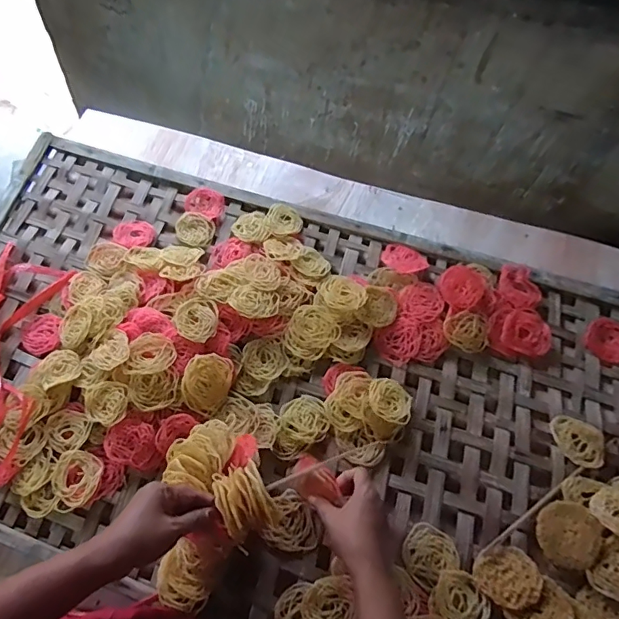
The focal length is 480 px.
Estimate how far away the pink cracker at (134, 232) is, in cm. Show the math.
Opposite edges: (111, 237), (156, 232)
Actual size ≈ 7.6 cm
Size in the image = sqrt((156 - 111)^2 + (237 - 232)^2) = 45 px
Depth = focal length * actual size / size in the image = 480 * 7.6 / 45 = 81.1 cm
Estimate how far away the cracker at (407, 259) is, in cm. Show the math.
Opposite edges: (383, 249), (426, 269)
Actual size ≈ 7.6 cm
Size in the image = sqrt((426 - 383)^2 + (269 - 249)^2) = 47 px
Depth = focal length * actual size / size in the image = 480 * 7.6 / 47 = 77.6 cm
